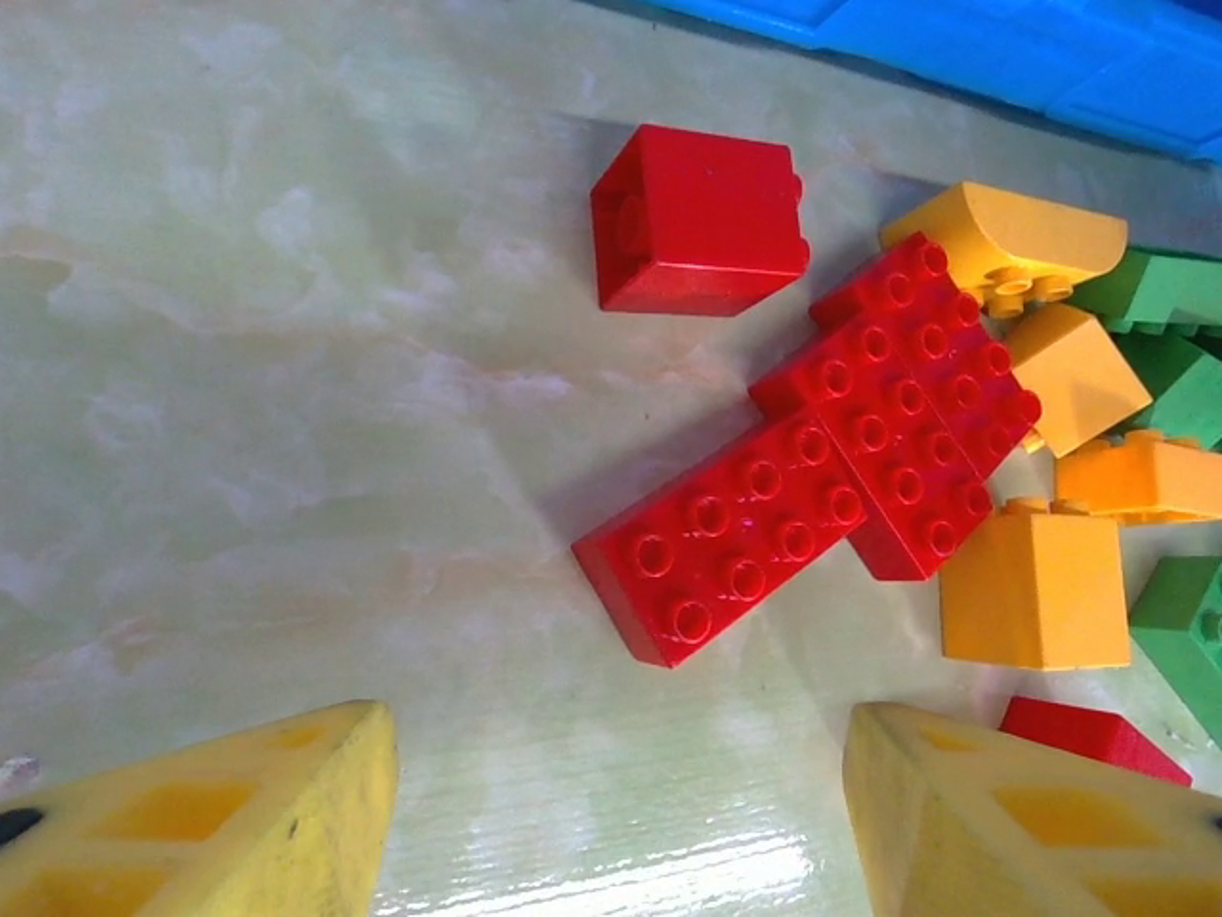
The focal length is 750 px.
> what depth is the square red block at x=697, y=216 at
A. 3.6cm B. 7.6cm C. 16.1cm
C
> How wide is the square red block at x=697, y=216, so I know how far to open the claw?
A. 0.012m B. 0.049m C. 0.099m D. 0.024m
B
